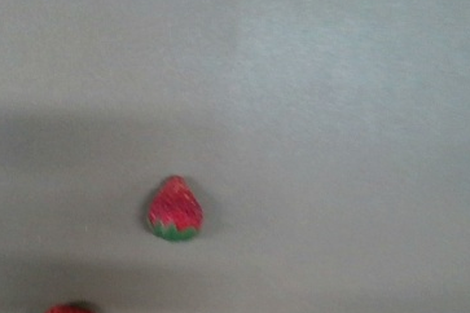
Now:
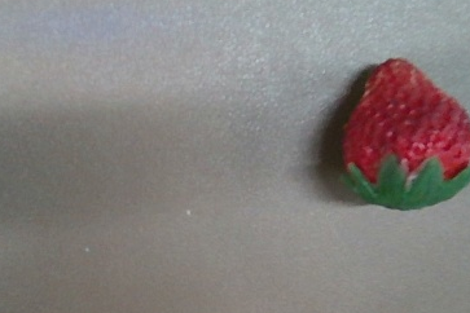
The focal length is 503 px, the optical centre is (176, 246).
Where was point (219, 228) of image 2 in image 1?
[99, 232]
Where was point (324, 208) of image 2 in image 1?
[148, 230]
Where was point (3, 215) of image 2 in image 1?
[4, 211]
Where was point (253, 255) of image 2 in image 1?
[114, 247]
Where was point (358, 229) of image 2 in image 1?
[164, 242]
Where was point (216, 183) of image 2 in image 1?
[99, 211]
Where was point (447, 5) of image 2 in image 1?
[206, 150]
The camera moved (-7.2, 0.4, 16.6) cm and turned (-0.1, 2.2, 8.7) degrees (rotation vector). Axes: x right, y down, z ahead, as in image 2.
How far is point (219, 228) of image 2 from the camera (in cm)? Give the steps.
Same point in image 1: (99, 232)
Lens distortion: small
With the camera's turn undone = (99, 232) rotated by (0.1, -2.2, -8.7) degrees = (78, 244)
Shift in x = 78 - 219 = -141 px
Pixels from centre = 78 - 176 = -98 px
Depth = (focal length × move right - pixels from centre × move ahead) / shift = (503 × (-7.2) - (-98) × 16.6) / (-141) = (-3621.6 - (-1626.8)) / (-141) = -1994.8 / (-141) = 14.1 cm
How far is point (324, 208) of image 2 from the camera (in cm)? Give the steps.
Same point in image 1: (148, 230)
Lens distortion: small
With the camera's turn undone = (148, 230) rotated by (0.1, -2.2, -8.7) degrees = (126, 235)
Shift in x = 126 - 324 = -198 px
Pixels from centre = 126 - 176 = -50 px
Depth = (focal length × move right - pixels from centre × move ahead) / shift = (503 × (-7.2) - (-50) × 16.6) / (-198) = (-3621.6 - (-830)) / (-198) = -2791.6 / (-198) = 14.1 cm
